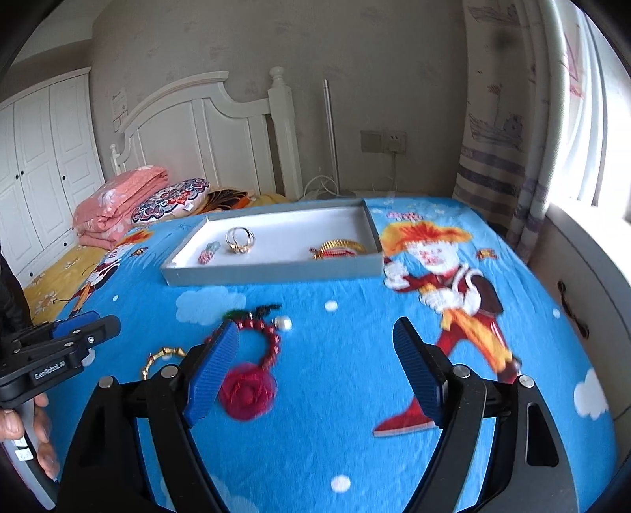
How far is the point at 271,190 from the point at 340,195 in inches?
13.74

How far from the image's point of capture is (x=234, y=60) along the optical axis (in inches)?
29.84

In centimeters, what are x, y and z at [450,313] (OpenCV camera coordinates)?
(13.4, 5.2, 21.4)

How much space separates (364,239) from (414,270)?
0.295 ft

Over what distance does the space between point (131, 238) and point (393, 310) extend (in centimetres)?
57.6

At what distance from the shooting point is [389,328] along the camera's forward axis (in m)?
0.211

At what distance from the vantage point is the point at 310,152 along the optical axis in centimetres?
92.9

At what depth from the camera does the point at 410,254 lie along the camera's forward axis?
11.89 inches

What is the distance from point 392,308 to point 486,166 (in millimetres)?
524

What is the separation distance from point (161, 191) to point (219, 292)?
910 millimetres

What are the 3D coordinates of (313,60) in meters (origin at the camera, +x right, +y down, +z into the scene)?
(-0.014, -0.773, 0.701)

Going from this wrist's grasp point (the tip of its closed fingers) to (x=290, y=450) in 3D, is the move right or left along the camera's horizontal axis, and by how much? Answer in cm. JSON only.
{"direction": "left", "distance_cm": 2.0}

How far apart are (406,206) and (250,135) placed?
791mm

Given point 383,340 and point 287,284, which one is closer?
point 383,340

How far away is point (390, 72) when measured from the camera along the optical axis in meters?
0.656

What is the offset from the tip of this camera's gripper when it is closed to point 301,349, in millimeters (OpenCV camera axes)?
(-15, 42, 75)

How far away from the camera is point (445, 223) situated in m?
0.367

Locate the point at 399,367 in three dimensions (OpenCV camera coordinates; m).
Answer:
(0.067, 0.087, 0.177)

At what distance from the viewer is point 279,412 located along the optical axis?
155mm

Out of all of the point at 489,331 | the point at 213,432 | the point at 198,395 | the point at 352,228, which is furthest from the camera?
the point at 352,228

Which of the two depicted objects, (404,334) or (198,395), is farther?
(404,334)

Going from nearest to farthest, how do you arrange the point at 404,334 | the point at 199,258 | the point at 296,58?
the point at 404,334
the point at 199,258
the point at 296,58

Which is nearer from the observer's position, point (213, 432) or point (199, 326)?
point (213, 432)

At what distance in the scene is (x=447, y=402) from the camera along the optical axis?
6.0 centimetres

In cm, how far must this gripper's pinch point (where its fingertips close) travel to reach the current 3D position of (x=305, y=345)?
8.8

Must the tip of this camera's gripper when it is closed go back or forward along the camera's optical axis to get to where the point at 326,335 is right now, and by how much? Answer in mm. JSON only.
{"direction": "forward", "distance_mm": 86}

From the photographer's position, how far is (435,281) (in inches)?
10.00
